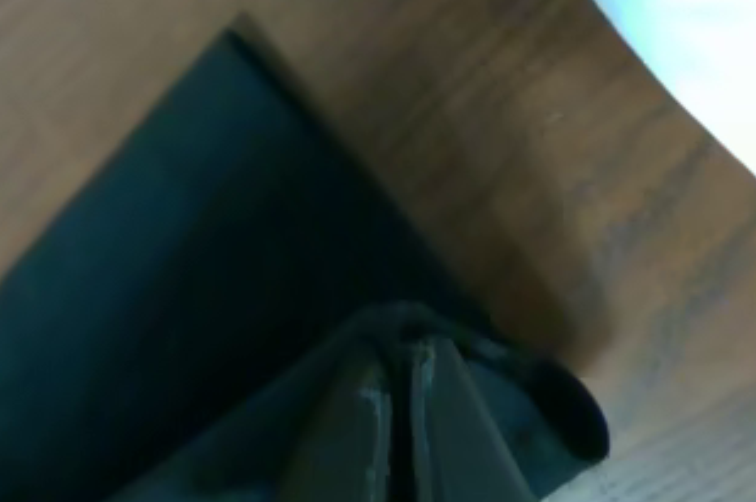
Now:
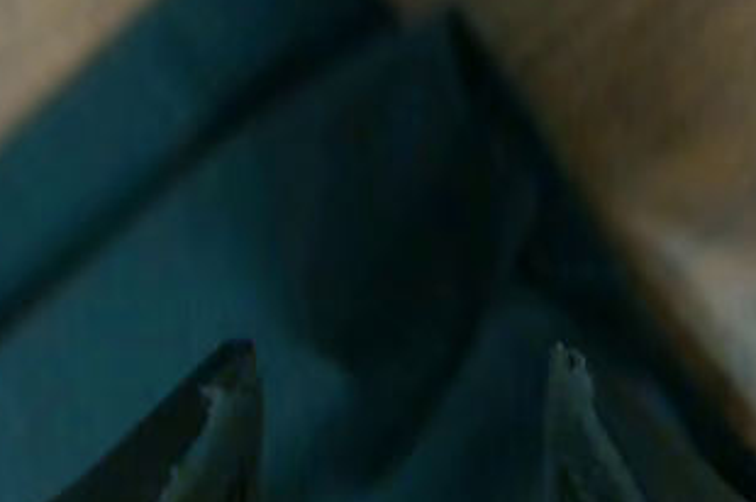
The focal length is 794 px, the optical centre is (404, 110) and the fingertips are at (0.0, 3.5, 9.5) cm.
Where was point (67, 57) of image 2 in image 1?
[81, 174]
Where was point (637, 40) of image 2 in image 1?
[461, 126]
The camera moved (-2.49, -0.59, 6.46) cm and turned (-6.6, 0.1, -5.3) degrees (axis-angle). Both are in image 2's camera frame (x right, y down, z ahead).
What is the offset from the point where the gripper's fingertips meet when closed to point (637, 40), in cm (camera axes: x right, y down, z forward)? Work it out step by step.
Match in image 1: (461, 126)
Lens distortion: small
Corrected for the turn = (461, 126) rotated by (6.6, -0.1, 5.3) degrees = (462, 40)
Disparity in x = 462 - 637 = -175 px
Pixels from centre = 462 - 404 = 58 px
Depth = (focal length * move right - pixels from centre * move ahead) / disparity = (794 * (-2.49) - 58 * 6.46) / (-175) = (-1977.06 - 374.68) / (-175) = -2351.74 / (-175) = 13.4 cm
Right of the camera = (x - centre x) * depth / focal length = (637 - 404) * 13.4 / 794 = 3.9 cm
Down from the camera = (y - centre y) * depth / focal length = (40 - 110) * 13.4 / 794 = -1.2 cm
From the fingertips = (right, down, depth) - fingertips = (3.9, -1.2, 13.4) - (0.0, 3.5, 9.5) = (3.9, -4.7, 3.9) cm
Between the fingers? no
